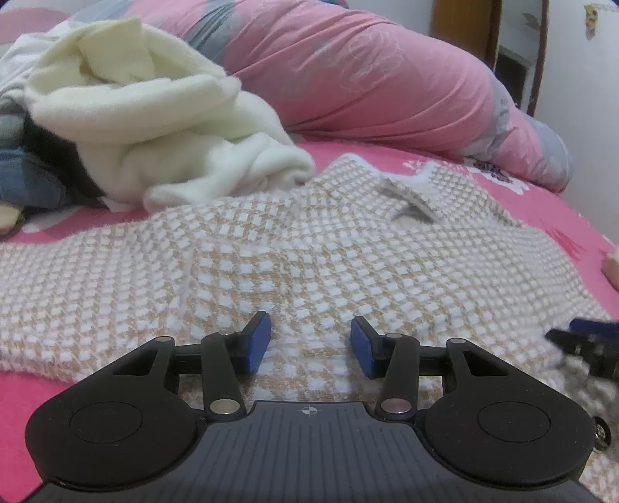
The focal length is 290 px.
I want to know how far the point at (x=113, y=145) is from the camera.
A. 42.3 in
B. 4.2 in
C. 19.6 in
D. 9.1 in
D.
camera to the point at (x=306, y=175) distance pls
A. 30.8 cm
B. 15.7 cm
A.
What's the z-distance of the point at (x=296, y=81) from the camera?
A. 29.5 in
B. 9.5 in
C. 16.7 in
C.
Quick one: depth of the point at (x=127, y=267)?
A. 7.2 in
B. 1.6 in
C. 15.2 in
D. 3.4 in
A.
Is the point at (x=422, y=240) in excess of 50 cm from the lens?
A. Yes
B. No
B.
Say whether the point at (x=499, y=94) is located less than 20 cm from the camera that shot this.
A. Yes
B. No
B.
